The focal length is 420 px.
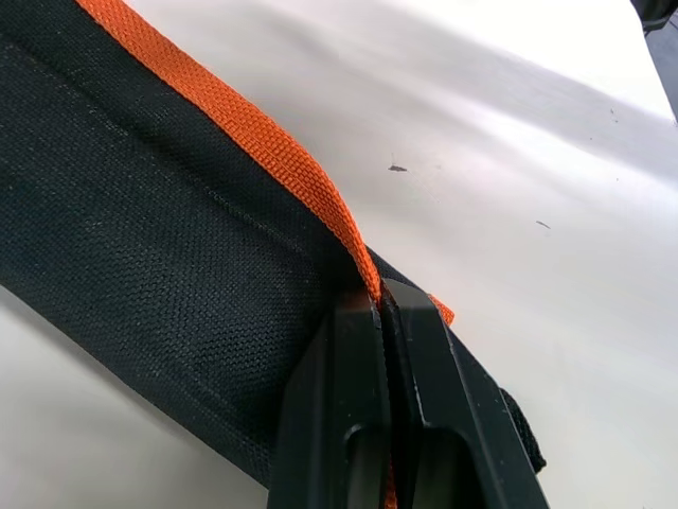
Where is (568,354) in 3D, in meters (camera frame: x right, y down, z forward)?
(0.069, 0.031, 0.124)

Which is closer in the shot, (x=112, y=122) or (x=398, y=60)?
(x=112, y=122)

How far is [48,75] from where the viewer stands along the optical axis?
0.095 metres

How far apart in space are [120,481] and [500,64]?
240 millimetres

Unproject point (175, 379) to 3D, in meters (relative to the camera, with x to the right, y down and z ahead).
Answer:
(-0.031, 0.024, 0.078)

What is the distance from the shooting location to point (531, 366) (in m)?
0.118

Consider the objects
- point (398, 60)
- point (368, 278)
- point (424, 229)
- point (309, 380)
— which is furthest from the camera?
point (398, 60)

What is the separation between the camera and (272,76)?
164 millimetres

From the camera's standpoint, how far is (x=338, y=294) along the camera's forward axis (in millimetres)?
92

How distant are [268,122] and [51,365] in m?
0.070

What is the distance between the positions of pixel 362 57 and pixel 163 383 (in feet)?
0.540

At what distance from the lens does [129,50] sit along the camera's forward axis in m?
0.101

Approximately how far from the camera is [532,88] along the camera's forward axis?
0.710 feet

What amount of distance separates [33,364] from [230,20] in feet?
0.495

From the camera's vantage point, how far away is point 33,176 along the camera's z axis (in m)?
0.085

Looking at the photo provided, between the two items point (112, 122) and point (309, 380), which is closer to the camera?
point (309, 380)

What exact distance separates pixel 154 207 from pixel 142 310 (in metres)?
0.023

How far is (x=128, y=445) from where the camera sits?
0.270ft

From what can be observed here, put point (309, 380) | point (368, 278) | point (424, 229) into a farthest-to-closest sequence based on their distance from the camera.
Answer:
1. point (424, 229)
2. point (368, 278)
3. point (309, 380)

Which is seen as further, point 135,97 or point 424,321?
point 135,97

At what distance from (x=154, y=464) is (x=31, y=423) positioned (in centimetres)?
2.5

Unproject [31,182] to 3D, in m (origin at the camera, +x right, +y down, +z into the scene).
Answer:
(-0.063, -0.014, 0.085)

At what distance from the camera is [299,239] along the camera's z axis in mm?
96
